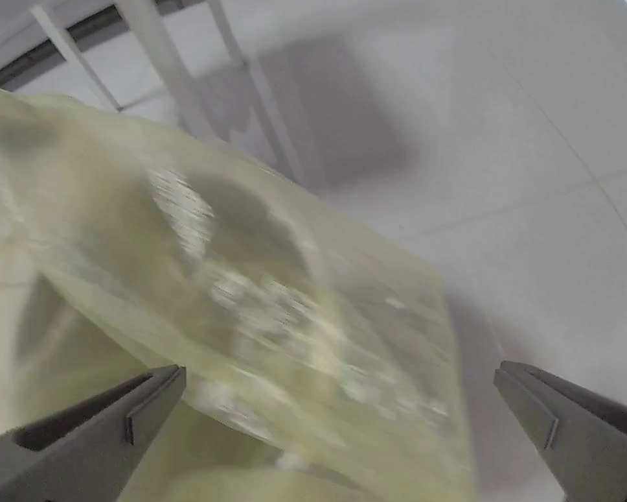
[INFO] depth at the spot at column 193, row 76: 0.70m
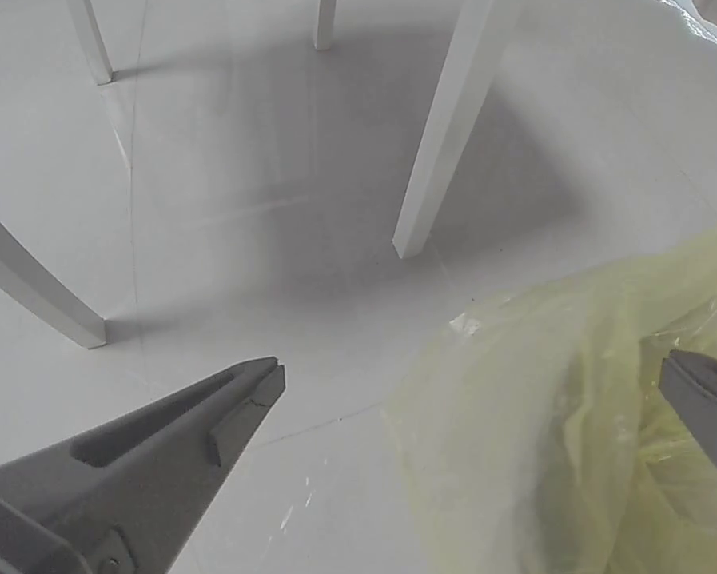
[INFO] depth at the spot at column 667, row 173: 0.54m
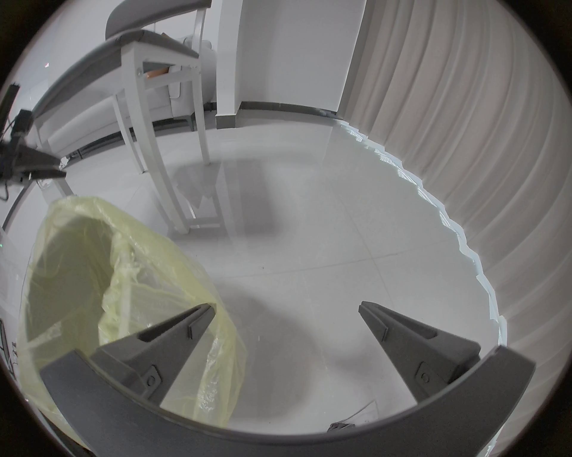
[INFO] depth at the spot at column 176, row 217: 0.33m
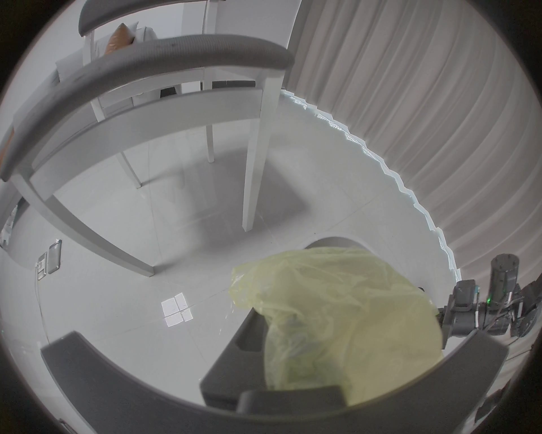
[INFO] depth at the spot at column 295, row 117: 1.06m
